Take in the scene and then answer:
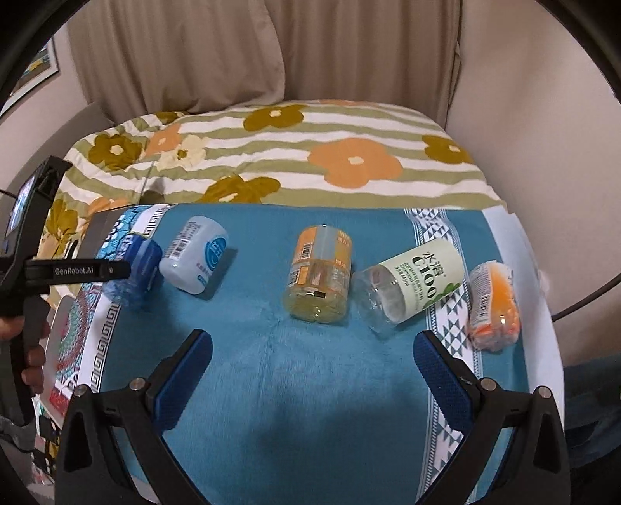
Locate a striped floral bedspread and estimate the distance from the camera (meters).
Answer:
(303, 155), 0.710 meters

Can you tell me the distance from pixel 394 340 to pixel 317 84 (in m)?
1.306

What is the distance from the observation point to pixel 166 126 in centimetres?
98.5

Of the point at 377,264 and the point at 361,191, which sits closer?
the point at 377,264

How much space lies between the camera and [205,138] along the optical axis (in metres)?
0.840

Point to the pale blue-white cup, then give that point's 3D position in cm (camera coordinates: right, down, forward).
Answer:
[196,258], at (-12.0, -0.6, 23.0)

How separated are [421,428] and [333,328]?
141 mm

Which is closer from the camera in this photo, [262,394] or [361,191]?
[262,394]

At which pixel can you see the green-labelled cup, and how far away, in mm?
(411, 288), 192 mm

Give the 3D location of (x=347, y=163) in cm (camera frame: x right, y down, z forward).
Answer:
(11.1, -31.0, 68.0)

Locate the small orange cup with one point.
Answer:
(495, 307)

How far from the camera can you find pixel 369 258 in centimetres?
27.9

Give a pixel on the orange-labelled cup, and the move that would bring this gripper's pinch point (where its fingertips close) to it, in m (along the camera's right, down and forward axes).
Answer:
[320, 272], offset (0.007, -0.030, 0.076)

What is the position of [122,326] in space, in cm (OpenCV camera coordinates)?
(-25.4, 8.2, 23.8)

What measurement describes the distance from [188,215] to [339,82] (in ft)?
3.811

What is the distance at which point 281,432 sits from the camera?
0.593 feet

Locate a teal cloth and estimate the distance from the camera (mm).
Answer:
[311, 389], 204 mm

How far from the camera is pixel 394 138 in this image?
762 mm

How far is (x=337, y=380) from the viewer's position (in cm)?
20.8

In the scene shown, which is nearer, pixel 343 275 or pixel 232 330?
pixel 343 275

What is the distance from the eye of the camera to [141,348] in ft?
0.735

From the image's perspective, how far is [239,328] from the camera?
0.239 metres

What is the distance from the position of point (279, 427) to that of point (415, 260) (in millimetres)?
200
